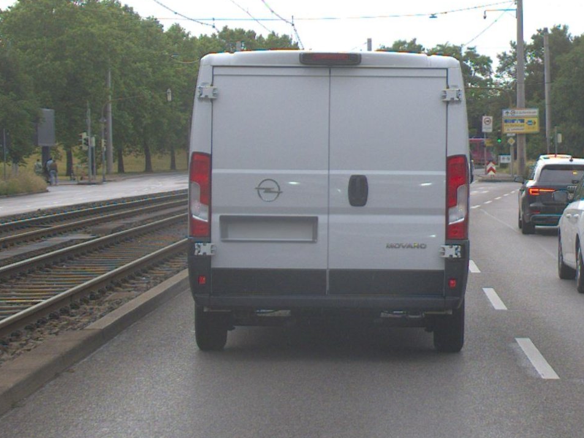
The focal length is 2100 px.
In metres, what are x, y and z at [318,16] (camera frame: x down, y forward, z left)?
(-1.36, 14.17, -0.18)

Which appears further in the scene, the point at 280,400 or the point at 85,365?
the point at 85,365

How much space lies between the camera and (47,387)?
12925mm

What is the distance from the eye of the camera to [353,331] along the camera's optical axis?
49.8 feet

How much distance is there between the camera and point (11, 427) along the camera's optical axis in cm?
1139

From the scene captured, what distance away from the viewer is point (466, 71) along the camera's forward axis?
46.8ft

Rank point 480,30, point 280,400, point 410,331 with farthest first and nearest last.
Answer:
point 410,331
point 480,30
point 280,400

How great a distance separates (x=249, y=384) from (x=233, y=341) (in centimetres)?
127

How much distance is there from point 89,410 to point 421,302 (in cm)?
300

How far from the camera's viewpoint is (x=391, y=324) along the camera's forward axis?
14.5 meters

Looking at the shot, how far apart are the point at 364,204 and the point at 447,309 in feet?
2.98

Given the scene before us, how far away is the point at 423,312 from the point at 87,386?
239 centimetres

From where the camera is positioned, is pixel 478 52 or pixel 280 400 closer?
pixel 280 400

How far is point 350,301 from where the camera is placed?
1436 cm

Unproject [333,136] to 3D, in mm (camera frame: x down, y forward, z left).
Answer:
(-561, 14277, -279)

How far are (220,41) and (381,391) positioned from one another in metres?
2.75

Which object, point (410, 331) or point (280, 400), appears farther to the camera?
point (410, 331)

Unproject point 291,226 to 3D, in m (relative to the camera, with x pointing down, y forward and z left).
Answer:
(0.05, 14.26, 0.00)

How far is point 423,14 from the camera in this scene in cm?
1428

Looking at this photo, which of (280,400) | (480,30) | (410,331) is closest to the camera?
(280,400)

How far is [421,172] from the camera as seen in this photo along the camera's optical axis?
14.3 metres

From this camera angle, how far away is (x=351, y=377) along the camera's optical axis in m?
14.0

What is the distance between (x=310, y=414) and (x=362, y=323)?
230 cm
